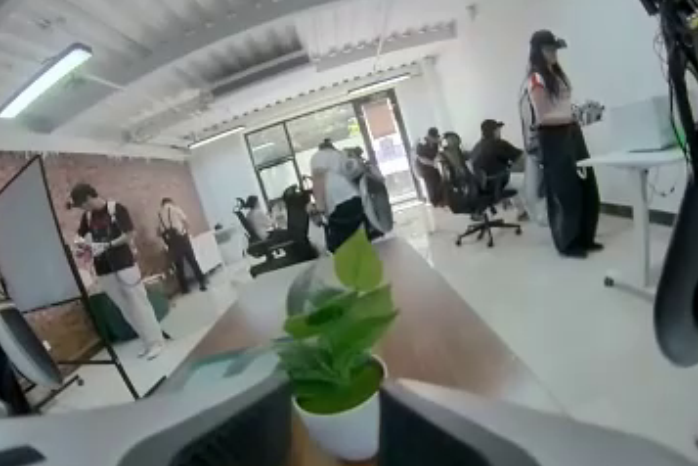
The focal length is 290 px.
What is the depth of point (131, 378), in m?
2.028
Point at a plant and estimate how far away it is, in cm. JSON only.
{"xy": [333, 327], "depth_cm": 23.5}
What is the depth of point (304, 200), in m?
2.727
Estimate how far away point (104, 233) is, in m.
2.275
